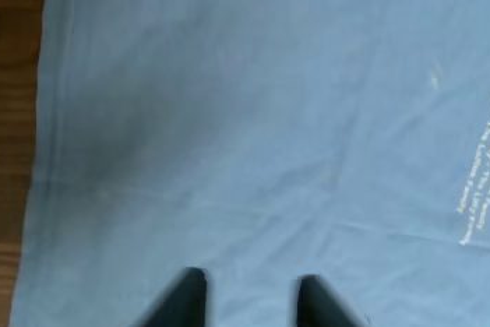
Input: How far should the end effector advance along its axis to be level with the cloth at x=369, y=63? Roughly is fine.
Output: 16 centimetres
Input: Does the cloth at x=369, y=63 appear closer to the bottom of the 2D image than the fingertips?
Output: no
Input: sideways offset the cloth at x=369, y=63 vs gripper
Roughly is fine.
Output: right: 6 centimetres
